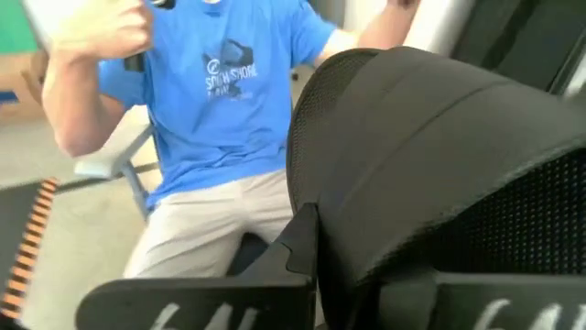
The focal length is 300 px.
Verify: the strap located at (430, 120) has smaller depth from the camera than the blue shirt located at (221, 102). Yes.
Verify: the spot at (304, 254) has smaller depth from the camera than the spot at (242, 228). Yes.
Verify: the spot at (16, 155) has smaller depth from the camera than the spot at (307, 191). No.
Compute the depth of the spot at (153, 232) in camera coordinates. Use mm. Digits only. 671
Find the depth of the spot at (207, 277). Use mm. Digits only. 669
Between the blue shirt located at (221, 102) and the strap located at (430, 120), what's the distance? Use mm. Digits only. 671
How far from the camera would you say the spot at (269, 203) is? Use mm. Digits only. 754
